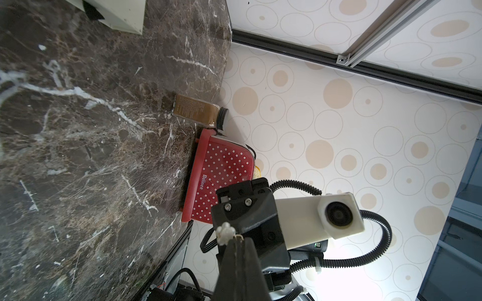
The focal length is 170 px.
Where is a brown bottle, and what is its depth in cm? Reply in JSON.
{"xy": [204, 113], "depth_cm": 32.1}
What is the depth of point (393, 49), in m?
0.51
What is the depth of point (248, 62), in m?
0.67
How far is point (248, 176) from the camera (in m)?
0.50
